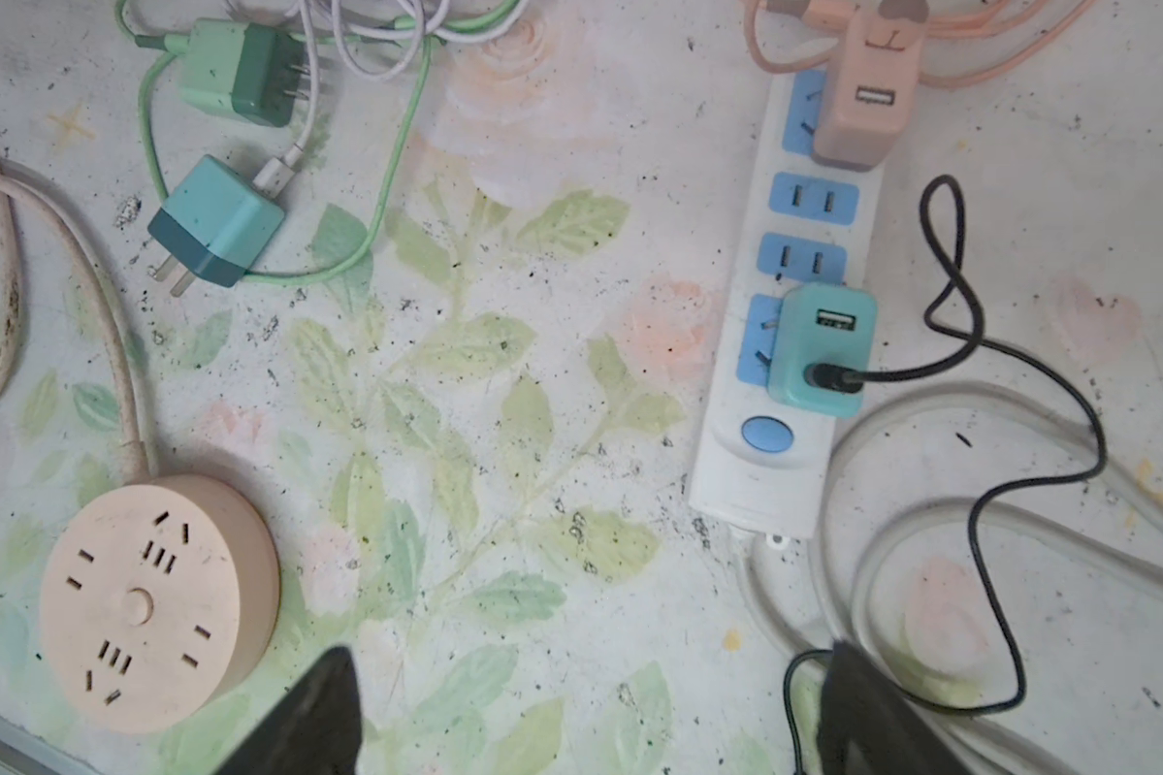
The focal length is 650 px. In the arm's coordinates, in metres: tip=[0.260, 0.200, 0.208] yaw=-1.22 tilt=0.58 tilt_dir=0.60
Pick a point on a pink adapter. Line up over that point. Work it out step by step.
Pink adapter: at (865, 97)
Spot straight below the gripper: (654, 474)
Gap right in the image ≈ 0.077 m
Gap up in the image ≈ 0.128 m
Image right, in the arm's axes = (cos(yaw), sin(yaw)) = (cos(-1.22), sin(-1.22)) = (0.344, -0.939)
Image up, in the arm's axes = (-sin(yaw), cos(yaw)) = (0.939, 0.344)
Move = gap right × image right + gap up × image up = 0.077 × (0.344, -0.939) + 0.128 × (0.939, 0.344) = (0.147, -0.028) m
Target = tip + move = (0.260, 0.200) + (0.147, -0.028) = (0.407, 0.172) m
Distance to move = √(0.147² + (-0.028)²) = 0.150 m
Lined up to begin with (within 0.02 m)? 0.150 ≥ 0.02, so no
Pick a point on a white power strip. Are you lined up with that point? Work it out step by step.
White power strip: at (734, 490)
Spot straight below the gripper: (654, 474)
Gap right in the image ≈ 0.033 m
Gap up in the image ≈ -0.001 m
Image right, in the arm's axes = (cos(yaw), sin(yaw)) = (cos(-1.22), sin(-1.22)) = (0.344, -0.939)
Image up, in the arm's axes = (-sin(yaw), cos(yaw)) = (0.939, 0.344)
Move = gap right × image right + gap up × image up = 0.033 × (0.344, -0.939) + (-0.001) × (0.939, 0.344) = (0.010, -0.031) m
Target = tip + move = (0.260, 0.200) + (0.010, -0.031) = (0.270, 0.169) m
Distance to move = √(0.010² + (-0.031)²) = 0.033 m
Lined up (within 0.02 m)? 0.033 ≥ 0.02, so no
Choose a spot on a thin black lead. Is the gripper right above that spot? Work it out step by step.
Thin black lead: at (1101, 437)
Spot straight below the gripper: (654, 474)
Gap right in the image ≈ 0.179 m
Gap up in the image ≈ 0.018 m
Image right, in the arm's axes = (cos(yaw), sin(yaw)) = (cos(-1.22), sin(-1.22)) = (0.344, -0.939)
Image up, in the arm's axes = (-sin(yaw), cos(yaw)) = (0.939, 0.344)
Move = gap right × image right + gap up × image up = 0.179 × (0.344, -0.939) + 0.018 × (0.939, 0.344) = (0.078, -0.162) m
Target = tip + move = (0.260, 0.200) + (0.078, -0.162) = (0.338, 0.038) m
Distance to move = √(0.078² + (-0.162)²) = 0.180 m
Lined up (within 0.02 m)? 0.180 ≥ 0.02, so no
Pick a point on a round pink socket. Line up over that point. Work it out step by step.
Round pink socket: at (154, 601)
Spot straight below the gripper: (654, 474)
Gap right in the image ≈ -0.220 m
Gap up in the image ≈ -0.051 m
Image right, in the arm's axes = (cos(yaw), sin(yaw)) = (cos(-1.22), sin(-1.22)) = (0.344, -0.939)
Image up, in the arm's axes = (-sin(yaw), cos(yaw)) = (0.939, 0.344)
Move = gap right × image right + gap up × image up = -0.220 × (0.344, -0.939) + (-0.051) × (0.939, 0.344) = (-0.124, 0.189) m
Target = tip + move = (0.260, 0.200) + (-0.124, 0.189) = (0.136, 0.389) m
Distance to move = √((-0.124)² + 0.189²) = 0.226 m
Lined up to begin with (within 0.02 m)? 0.226 ≥ 0.02, so no
